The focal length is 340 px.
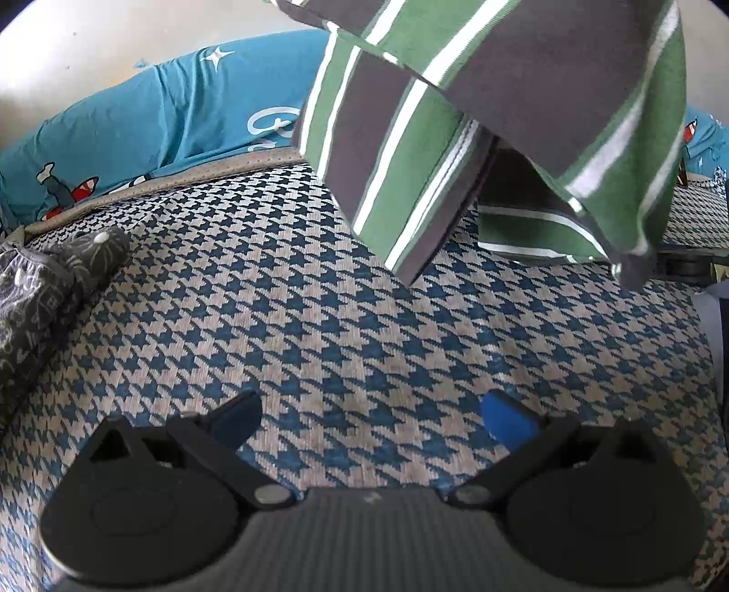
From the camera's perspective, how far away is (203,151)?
38.5 centimetres

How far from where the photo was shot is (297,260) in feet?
0.814

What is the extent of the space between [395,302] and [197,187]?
294 mm

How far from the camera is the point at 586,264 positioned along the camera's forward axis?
239mm

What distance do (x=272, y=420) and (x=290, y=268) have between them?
0.118 m

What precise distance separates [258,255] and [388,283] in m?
0.107

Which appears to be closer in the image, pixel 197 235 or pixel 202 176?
pixel 197 235

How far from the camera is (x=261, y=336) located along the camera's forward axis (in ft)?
0.668

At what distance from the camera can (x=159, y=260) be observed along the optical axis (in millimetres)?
257

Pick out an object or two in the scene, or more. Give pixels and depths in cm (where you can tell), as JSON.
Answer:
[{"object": "houndstooth mat", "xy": [319, 319], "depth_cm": 21.1}, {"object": "grey patterned cloth", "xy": [50, 283]}]

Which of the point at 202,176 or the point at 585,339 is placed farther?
the point at 202,176

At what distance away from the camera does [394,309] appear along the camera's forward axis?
21.4 centimetres

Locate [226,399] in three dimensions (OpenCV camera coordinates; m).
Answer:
(-0.082, 0.048, 0.174)

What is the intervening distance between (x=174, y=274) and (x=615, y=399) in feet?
1.084

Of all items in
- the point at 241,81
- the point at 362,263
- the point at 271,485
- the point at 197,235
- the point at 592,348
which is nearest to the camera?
the point at 271,485

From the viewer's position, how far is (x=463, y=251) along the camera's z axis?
0.825ft

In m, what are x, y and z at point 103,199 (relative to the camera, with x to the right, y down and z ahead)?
(-0.392, -0.167, 0.358)

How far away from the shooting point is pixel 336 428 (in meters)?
0.163
